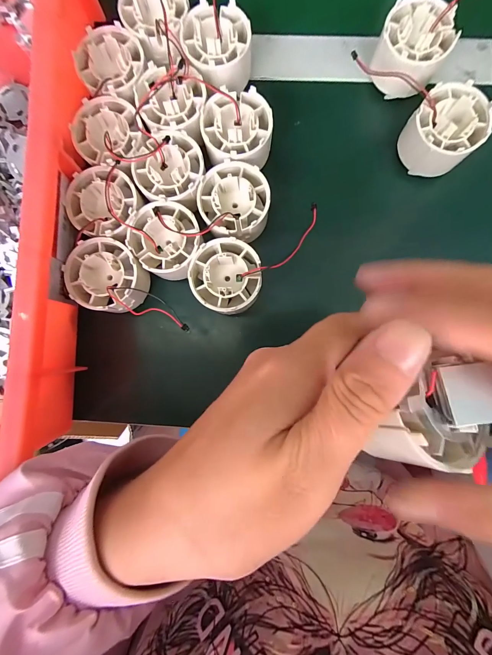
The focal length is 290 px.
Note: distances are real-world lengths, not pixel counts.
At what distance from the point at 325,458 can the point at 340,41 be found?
331mm

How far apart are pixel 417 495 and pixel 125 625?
133 mm

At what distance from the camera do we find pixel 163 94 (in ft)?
0.730

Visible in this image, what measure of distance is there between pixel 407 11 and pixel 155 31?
0.611ft

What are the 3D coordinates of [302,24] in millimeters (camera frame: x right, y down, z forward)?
(115, -614, 593)

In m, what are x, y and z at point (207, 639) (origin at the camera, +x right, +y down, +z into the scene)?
(-0.019, 0.155, 0.145)

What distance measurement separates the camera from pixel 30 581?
115 millimetres

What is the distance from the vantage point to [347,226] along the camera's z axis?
0.291 meters

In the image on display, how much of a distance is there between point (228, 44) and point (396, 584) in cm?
36.7

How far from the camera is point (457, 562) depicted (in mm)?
178

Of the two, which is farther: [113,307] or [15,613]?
[113,307]

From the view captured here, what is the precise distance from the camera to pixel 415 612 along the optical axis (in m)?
0.146

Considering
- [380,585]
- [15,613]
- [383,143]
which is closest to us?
[15,613]

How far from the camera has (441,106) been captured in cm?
21.5

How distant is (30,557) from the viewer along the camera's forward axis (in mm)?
117

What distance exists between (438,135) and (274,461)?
0.824ft

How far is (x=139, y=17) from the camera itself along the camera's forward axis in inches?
8.71

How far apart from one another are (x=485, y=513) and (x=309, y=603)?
111mm

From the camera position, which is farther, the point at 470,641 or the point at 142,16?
the point at 142,16

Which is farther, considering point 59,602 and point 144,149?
point 144,149

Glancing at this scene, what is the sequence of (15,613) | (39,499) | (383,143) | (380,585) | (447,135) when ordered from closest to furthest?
1. (15,613)
2. (39,499)
3. (380,585)
4. (447,135)
5. (383,143)

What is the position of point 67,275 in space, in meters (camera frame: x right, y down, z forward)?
(-0.128, -0.037, 0.209)

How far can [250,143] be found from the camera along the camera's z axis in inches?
8.43
